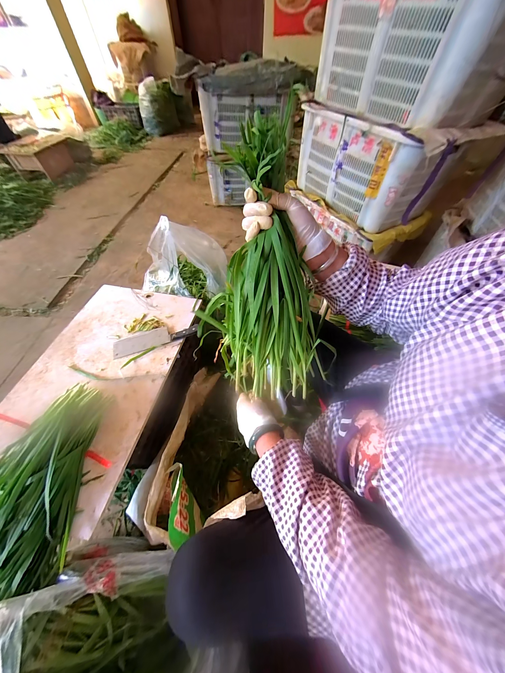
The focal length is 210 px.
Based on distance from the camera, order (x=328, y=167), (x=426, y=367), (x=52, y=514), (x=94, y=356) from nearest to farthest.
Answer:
(x=426, y=367) → (x=52, y=514) → (x=94, y=356) → (x=328, y=167)

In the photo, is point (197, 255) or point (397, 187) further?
point (397, 187)

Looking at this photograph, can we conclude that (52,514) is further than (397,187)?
No

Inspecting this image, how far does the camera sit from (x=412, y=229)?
1.122 meters

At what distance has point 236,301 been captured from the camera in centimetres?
36.6

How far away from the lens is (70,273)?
1.496 meters

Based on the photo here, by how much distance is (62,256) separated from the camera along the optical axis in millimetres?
1573

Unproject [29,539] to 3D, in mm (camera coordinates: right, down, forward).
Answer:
(-428, 389, 410)

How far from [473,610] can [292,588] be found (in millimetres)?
267

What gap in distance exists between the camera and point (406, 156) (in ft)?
2.693

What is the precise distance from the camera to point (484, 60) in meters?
0.637

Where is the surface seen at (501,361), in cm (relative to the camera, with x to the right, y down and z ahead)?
(21.4, 2.2, 18.4)

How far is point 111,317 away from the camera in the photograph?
2.510 feet

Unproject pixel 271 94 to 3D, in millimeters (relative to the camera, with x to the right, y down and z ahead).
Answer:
(151, -1902, 1685)

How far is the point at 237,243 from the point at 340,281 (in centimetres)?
154.7

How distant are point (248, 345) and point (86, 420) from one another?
473 millimetres

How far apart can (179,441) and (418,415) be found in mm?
554

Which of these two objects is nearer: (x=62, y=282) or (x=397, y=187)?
(x=397, y=187)

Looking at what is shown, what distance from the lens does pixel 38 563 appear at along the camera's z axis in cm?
40.7

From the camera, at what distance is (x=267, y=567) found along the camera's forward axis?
31.8cm

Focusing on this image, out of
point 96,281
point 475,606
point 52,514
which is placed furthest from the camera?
point 96,281

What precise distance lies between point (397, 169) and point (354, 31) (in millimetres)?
641

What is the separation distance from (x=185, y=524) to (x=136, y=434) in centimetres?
23.3
